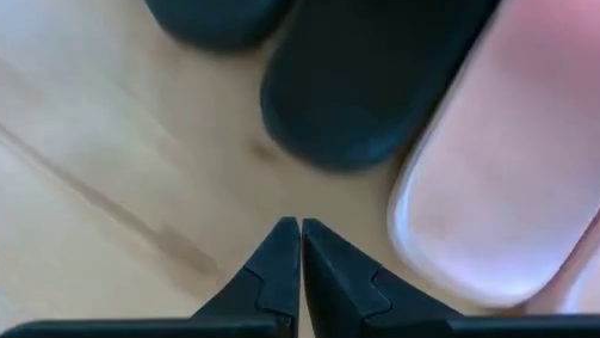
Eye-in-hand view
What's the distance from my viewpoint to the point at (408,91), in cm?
18.8 cm

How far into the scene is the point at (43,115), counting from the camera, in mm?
214 mm

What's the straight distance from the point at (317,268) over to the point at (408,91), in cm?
12.6 cm

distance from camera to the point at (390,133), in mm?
186 mm

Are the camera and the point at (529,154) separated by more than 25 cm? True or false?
false

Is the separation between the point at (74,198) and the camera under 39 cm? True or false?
true

